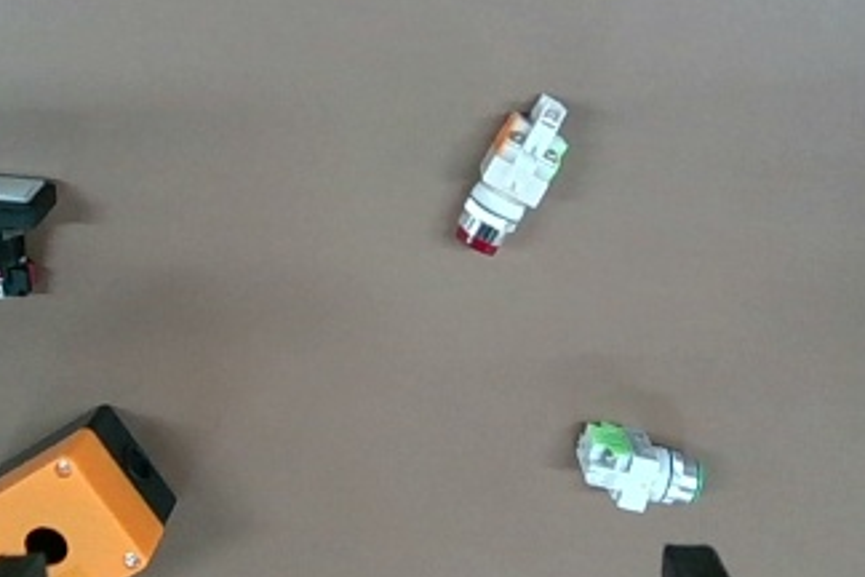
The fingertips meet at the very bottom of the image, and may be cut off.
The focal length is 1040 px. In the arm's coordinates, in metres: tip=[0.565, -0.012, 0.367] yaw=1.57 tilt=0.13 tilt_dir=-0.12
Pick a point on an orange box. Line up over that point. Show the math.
Orange box: at (84, 503)
Where the gripper would land: (419, 143)
Gap right in the image: about -0.166 m
Gap up in the image: about -0.163 m
Image right, in the arm's axes = (cos(yaw), sin(yaw)) = (cos(1.57), sin(1.57)) = (0.001, 1.000)
Image up, in the arm's axes = (-sin(yaw), cos(yaw)) = (-1.000, 0.001)
Move = gap right * image right + gap up * image up = -0.166 * (0.001, 1.000) + (-0.163) * (-1.000, 0.001) = (0.163, -0.166) m
New position = tip + move = (0.565, -0.012) + (0.163, -0.166) = (0.728, -0.178) m
Distance to move = sqrt(0.163^2 + (-0.166)^2) = 0.233 m
Lined up before moving (within 0.02 m)? 0.233 >= 0.02, so no
